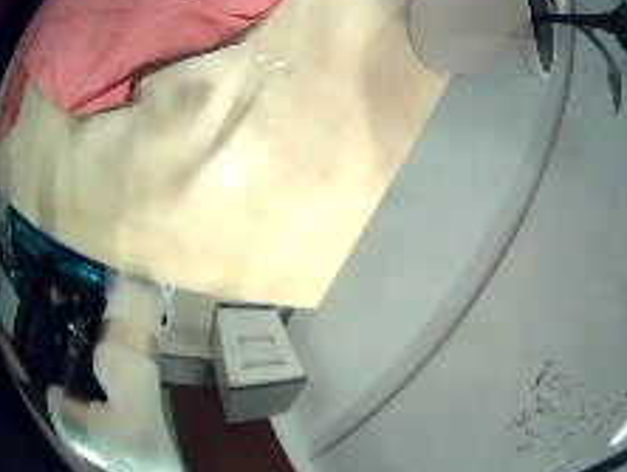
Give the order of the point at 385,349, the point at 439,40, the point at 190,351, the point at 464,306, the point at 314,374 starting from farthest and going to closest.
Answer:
the point at 190,351 > the point at 314,374 > the point at 385,349 > the point at 464,306 > the point at 439,40

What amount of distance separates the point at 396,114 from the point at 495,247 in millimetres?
547

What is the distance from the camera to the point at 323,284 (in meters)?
0.437

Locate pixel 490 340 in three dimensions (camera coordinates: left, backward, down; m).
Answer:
(-0.518, -0.473, 0.345)

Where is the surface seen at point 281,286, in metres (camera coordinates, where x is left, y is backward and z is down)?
(0.062, -0.397, 0.094)

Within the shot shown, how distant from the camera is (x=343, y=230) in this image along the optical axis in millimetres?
389

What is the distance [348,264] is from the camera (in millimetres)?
1026

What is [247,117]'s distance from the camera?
0.795 ft

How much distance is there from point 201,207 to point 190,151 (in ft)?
0.248

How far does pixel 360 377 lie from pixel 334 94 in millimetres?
1022

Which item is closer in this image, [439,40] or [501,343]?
[439,40]

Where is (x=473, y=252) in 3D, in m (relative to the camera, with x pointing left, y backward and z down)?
(-0.521, -0.576, 0.069)

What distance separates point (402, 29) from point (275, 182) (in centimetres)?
33.2

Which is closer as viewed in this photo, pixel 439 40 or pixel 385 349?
pixel 439 40

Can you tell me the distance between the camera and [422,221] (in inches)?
29.63

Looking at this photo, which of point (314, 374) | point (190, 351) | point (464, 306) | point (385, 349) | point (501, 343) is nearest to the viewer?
point (501, 343)

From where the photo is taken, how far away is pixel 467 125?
0.639 m

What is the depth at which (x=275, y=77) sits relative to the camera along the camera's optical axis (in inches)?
8.95

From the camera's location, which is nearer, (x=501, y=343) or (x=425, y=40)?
(x=425, y=40)

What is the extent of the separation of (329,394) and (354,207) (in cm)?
103.8

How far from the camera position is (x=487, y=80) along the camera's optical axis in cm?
56.2

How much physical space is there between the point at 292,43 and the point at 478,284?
0.773 metres

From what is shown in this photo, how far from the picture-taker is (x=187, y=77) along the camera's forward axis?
19.2 cm
